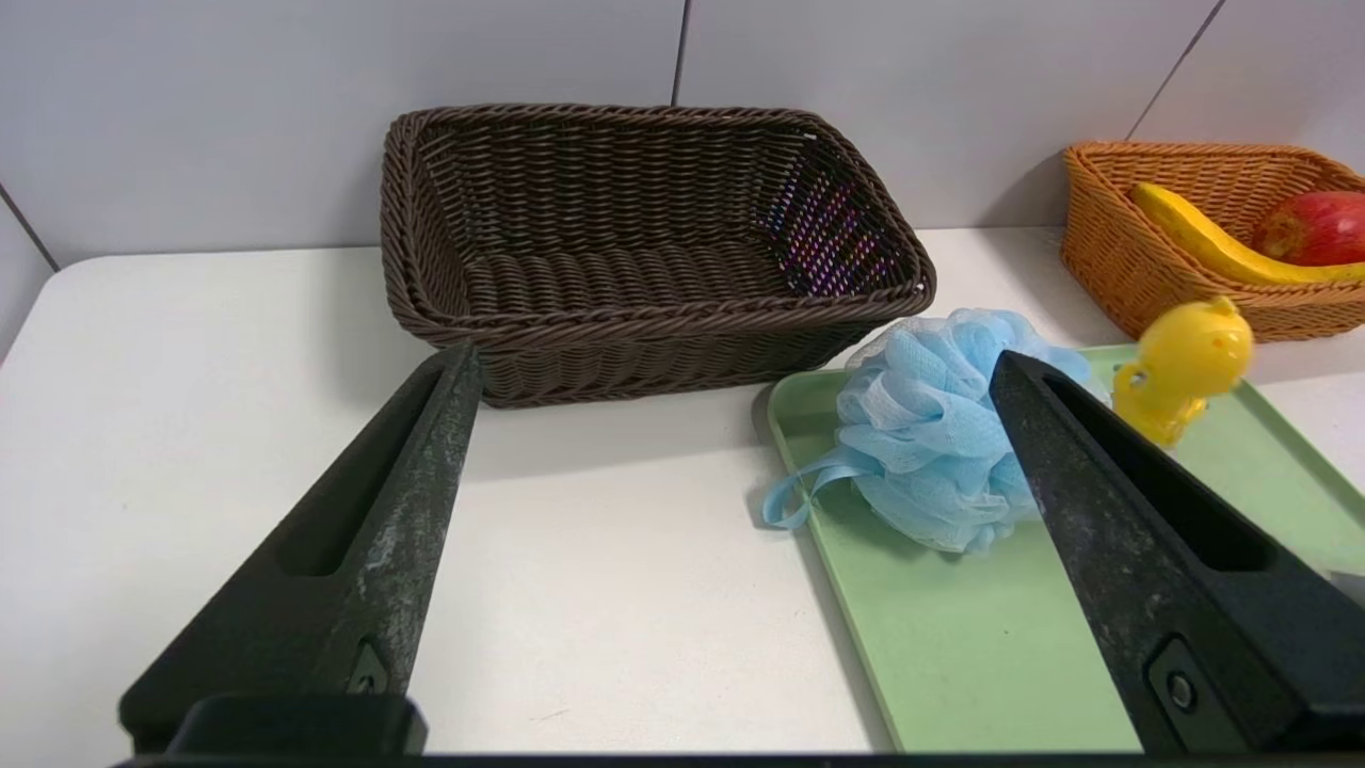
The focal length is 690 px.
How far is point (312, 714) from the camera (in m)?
0.060
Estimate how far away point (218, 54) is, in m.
0.374
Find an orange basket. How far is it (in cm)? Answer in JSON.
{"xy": [1130, 257], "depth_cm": 51.0}
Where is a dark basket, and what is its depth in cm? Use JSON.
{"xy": [640, 319], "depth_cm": 33.1}
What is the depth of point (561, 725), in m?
0.300
